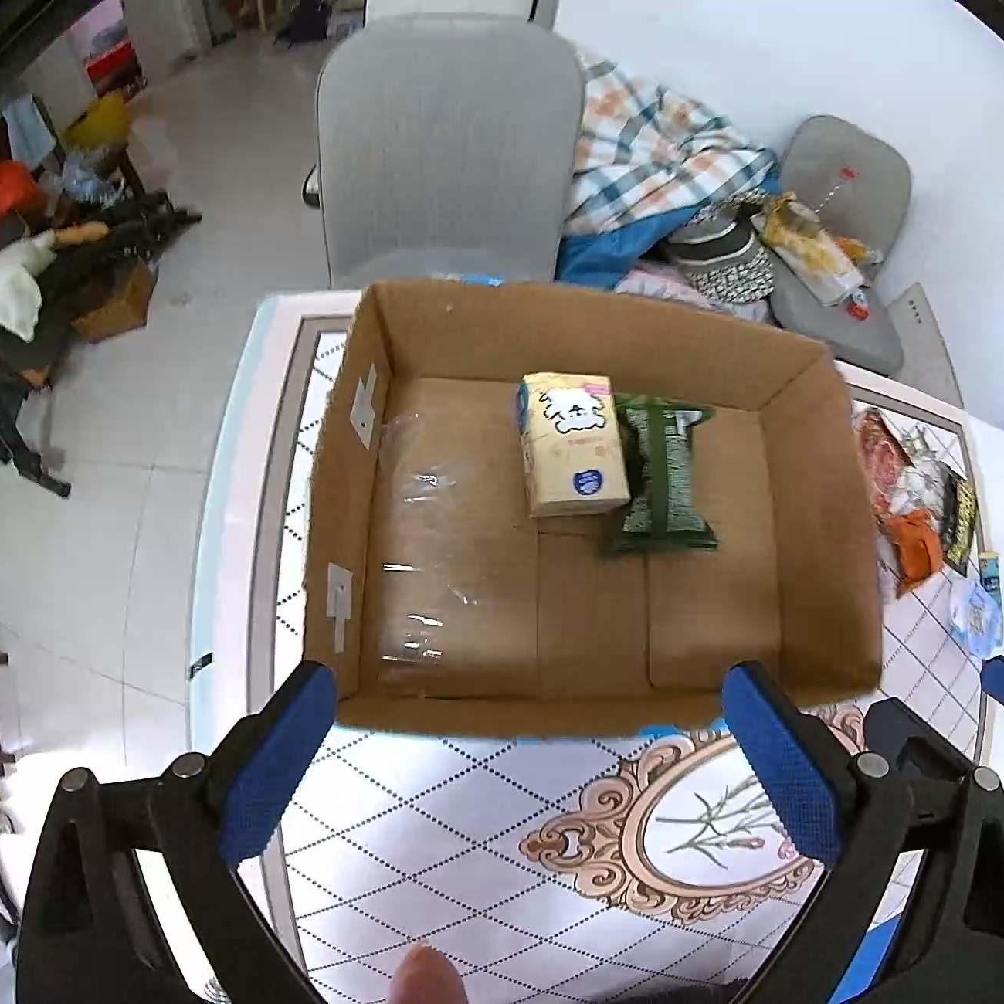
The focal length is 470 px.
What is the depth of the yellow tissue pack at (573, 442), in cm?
32.4
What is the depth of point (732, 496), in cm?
36.4
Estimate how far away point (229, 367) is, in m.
1.092
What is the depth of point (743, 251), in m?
0.797
